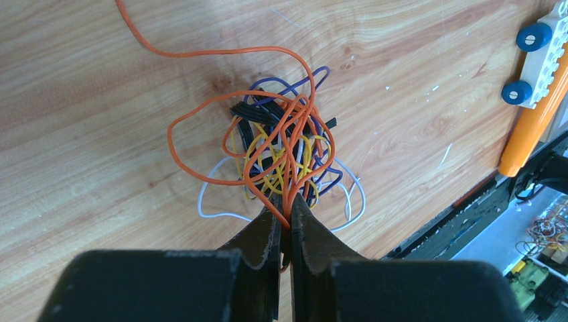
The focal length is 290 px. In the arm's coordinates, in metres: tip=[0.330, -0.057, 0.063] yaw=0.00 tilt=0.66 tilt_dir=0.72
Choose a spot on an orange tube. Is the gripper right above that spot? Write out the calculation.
Orange tube: pixel (535, 119)
Going straight down, the gripper lands at: (244, 156)
Gap right in the image ≈ 0.413 m
Gap up in the image ≈ -0.033 m, ignoring height (the point only appears above the landing spot because of the viewpoint)
Image right, in the arm's axes = (cos(yaw), sin(yaw)) = (cos(0.00), sin(0.00)) = (1.000, 0.000)
Image up, in the arm's axes = (-sin(yaw), cos(yaw)) = (0.000, 1.000)
Move = gap right · image right + gap up · image up = 0.413 · (1.000, 0.000) + (-0.033) · (0.000, 1.000) = (0.413, -0.033) m
New position = tip + move = (0.330, -0.057) + (0.413, -0.033) = (0.743, -0.090) m
Distance to move = √(0.413² + (-0.033)²) = 0.414 m
Lined up (within 0.02 m)? 0.414 ≥ 0.02, so no
